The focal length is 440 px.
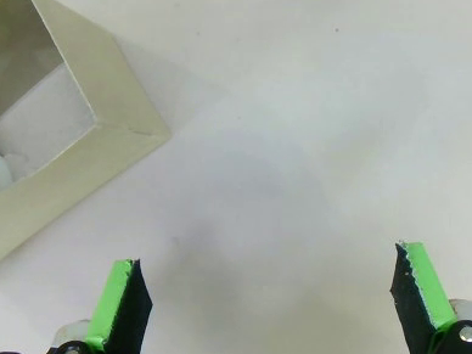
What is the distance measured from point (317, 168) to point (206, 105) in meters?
0.073

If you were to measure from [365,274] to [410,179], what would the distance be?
58 millimetres

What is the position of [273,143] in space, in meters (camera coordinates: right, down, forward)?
(0.020, -0.018, 0.242)

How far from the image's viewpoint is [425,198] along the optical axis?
226mm

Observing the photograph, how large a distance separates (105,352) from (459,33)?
0.776 feet

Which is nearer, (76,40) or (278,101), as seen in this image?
(76,40)

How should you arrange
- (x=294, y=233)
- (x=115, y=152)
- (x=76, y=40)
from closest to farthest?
(x=76, y=40) → (x=115, y=152) → (x=294, y=233)

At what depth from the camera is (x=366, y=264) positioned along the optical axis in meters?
0.232

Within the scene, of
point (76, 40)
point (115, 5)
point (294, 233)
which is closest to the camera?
point (76, 40)

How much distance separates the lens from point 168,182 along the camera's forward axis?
253mm

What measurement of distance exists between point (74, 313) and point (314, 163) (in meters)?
0.177

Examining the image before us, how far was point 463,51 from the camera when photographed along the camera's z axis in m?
0.221

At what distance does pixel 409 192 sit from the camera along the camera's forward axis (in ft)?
0.747

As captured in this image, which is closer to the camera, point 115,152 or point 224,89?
point 115,152

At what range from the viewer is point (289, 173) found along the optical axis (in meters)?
0.240

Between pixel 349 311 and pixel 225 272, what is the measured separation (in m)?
0.073

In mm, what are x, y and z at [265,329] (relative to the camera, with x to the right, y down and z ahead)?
(16, 88, 242)

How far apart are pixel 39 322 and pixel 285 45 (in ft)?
0.786

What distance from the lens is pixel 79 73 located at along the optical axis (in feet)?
0.563

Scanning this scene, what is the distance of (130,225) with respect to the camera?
0.257 m

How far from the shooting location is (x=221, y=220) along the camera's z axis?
247mm

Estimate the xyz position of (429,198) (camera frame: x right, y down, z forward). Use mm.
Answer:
(106, 13, 225)

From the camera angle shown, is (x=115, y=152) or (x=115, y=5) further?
(x=115, y=5)
